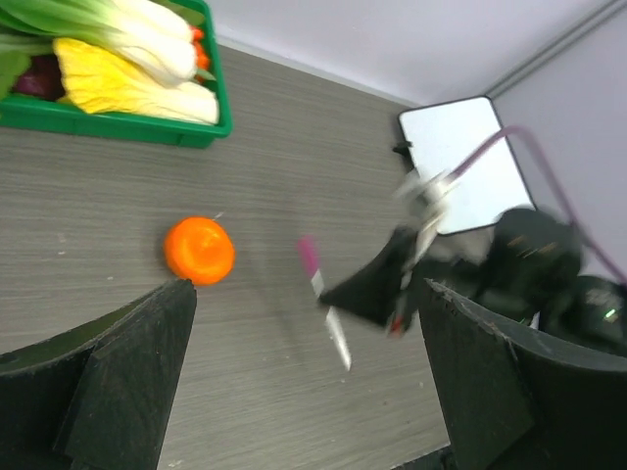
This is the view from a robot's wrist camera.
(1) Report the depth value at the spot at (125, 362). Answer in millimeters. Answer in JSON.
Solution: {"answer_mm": 92}
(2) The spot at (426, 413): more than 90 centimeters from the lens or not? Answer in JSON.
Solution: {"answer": false}
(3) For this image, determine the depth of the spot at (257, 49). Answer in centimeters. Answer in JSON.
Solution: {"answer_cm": 70.8}
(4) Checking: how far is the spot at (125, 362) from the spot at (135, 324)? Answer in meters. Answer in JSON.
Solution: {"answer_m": 0.009}
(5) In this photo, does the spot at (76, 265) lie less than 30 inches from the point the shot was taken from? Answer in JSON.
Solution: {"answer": true}
